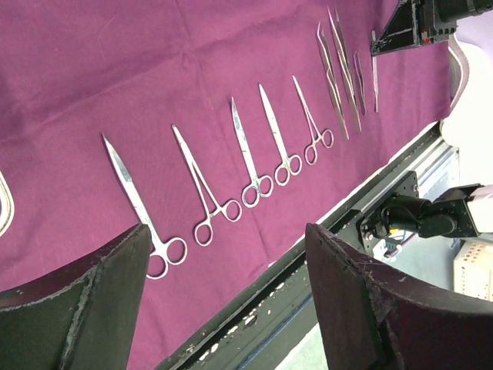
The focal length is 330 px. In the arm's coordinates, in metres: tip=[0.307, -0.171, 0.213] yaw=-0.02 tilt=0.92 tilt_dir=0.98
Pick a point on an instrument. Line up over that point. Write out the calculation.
Instrument: at (160, 246)
Spot straight below the gripper: (104, 183)
Offset right in the image ≈ 0.055 m
Offset up in the image ≈ -0.072 m
Image right, in the arm's axes = (cos(yaw), sin(yaw)) = (cos(-0.02), sin(-0.02)) = (1.000, -0.020)
Image up, in the arm's axes = (-sin(yaw), cos(yaw)) = (0.020, 1.000)
Move = offset right · image right + offset up · image up = 0.055 · (1.000, -0.020) + (-0.072) · (0.020, 1.000) = (0.054, -0.073) m
Target = tip + move = (0.307, -0.171) + (0.054, -0.073) = (0.361, -0.244) m
Distance to move = √(0.054² + (-0.073)²) = 0.091 m
Lined up before the move (within 0.02 m)? 0.091 ≥ 0.02, so no
